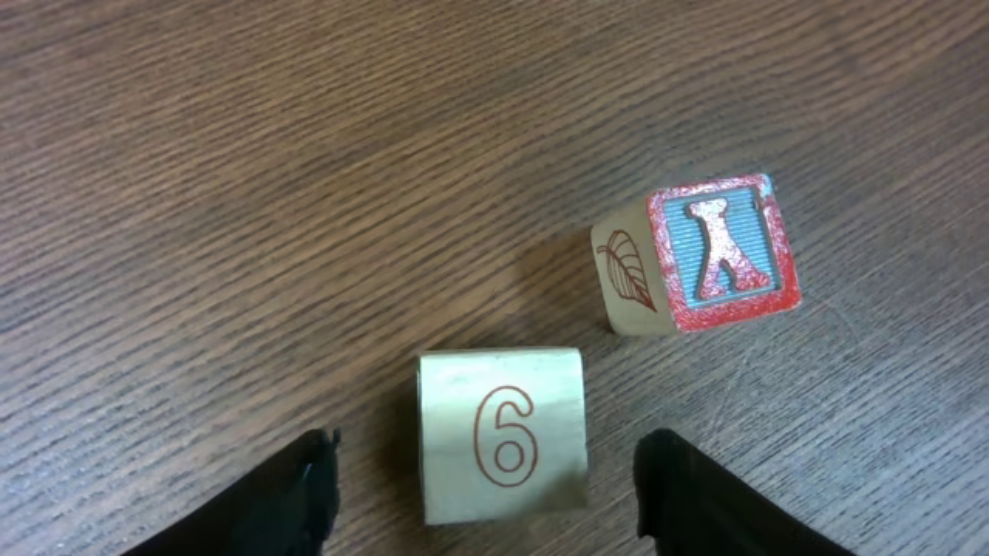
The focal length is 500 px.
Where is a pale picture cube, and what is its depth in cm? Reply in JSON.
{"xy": [502, 431], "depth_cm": 9.1}
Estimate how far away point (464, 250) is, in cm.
12.5
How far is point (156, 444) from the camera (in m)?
0.108
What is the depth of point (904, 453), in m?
0.139
